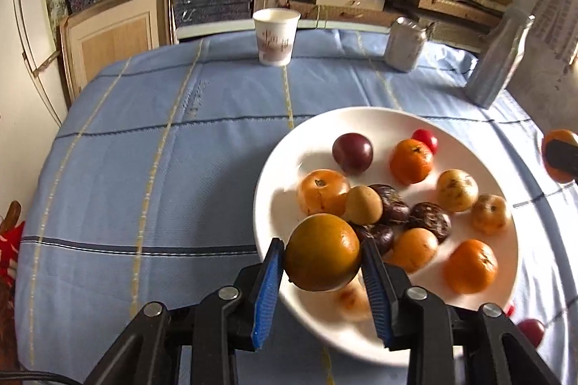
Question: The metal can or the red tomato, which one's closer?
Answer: red tomato

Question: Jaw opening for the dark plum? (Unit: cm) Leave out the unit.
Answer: 3.8

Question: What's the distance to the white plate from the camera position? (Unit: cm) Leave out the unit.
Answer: 21.3

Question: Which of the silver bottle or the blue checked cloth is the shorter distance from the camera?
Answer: blue checked cloth

